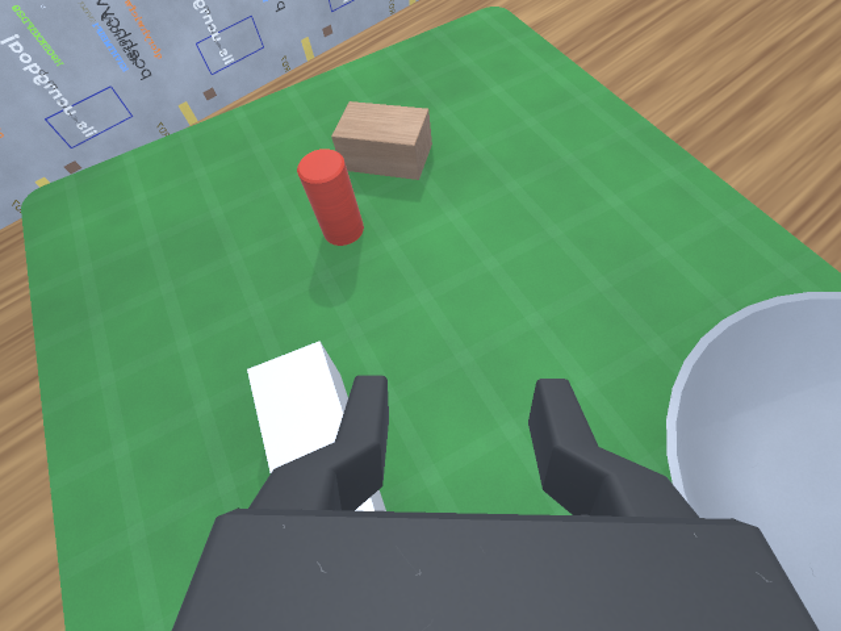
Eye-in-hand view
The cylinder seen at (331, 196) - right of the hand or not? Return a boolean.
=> false
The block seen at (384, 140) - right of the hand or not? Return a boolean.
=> false
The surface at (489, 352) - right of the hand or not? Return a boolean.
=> true
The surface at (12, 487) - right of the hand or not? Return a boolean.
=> false
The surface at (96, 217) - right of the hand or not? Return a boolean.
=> false
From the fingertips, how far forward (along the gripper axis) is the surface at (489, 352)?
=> Roughly 69 mm ahead of the tips.
